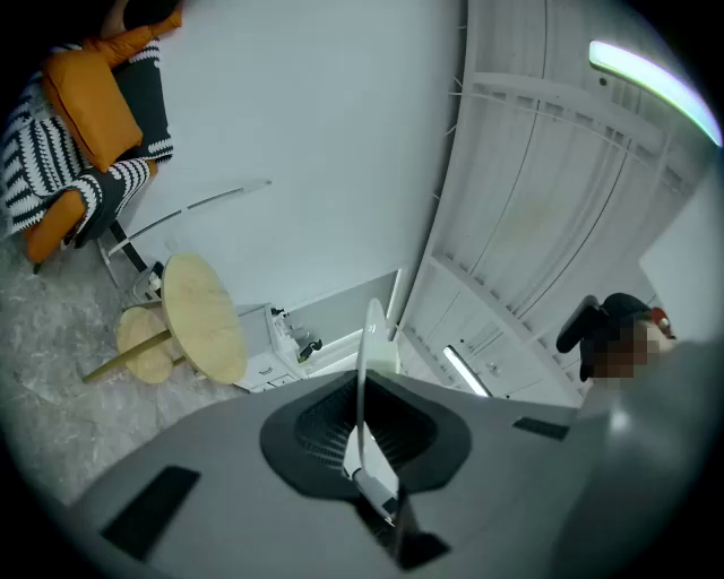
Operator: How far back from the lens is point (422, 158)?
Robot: Close to 125.3 cm.
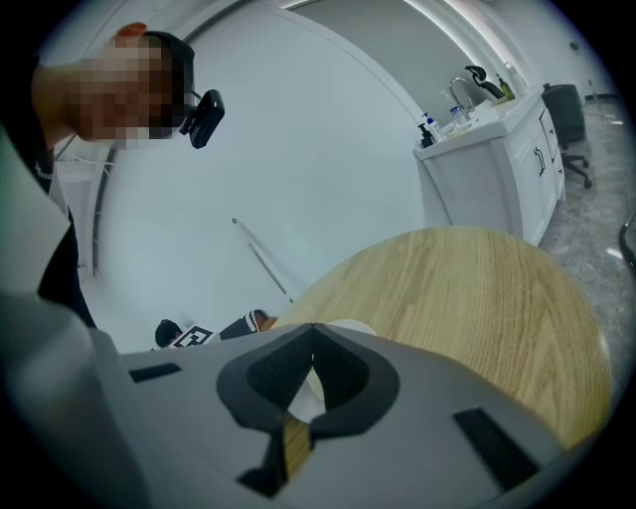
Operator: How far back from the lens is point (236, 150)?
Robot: Close to 65.1 cm.
